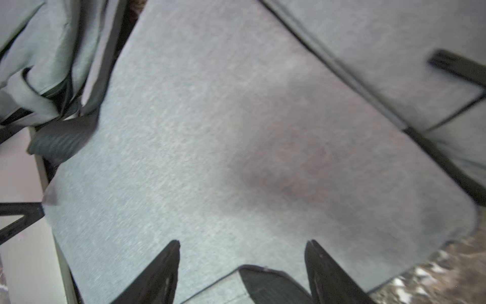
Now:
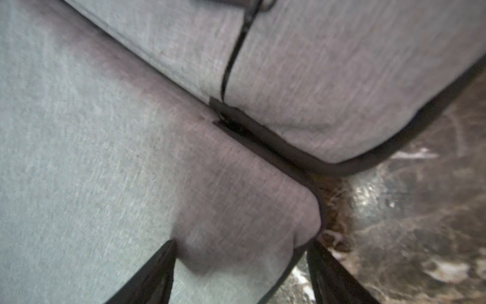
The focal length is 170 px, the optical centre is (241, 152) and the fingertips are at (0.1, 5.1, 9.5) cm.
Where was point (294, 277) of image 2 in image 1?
[393, 278]
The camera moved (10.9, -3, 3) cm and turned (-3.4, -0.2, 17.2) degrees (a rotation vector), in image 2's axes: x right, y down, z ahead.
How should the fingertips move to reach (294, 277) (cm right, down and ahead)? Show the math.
Same point in image 1: (393, 278)
Lens distortion: small
Without the rotation = (393, 278) rotated by (3.4, 0.2, -17.2) degrees = (417, 215)
Parallax in x = 417 − 294 = 123 px
Pixels from centre = 417 − 241 = 176 px
Depth = (focal length × move right − pixels from centre × move ahead) / parallax = (170 × 10.9 − 176 × 3) / 123 = (1853 − 528) / 123 = 1325 / 123 = 10.8 cm
Right of the camera ≈ 3.4 cm
Down from the camera ≈ 7.4 cm
From the fingertips = (right, down, depth) − fingertips = (3.4, 7.4, 10.8) − (0.1, 5.1, 9.5) = (3.3, 2.3, 1.3) cm
If I closed now, would that point be between the fingertips? no
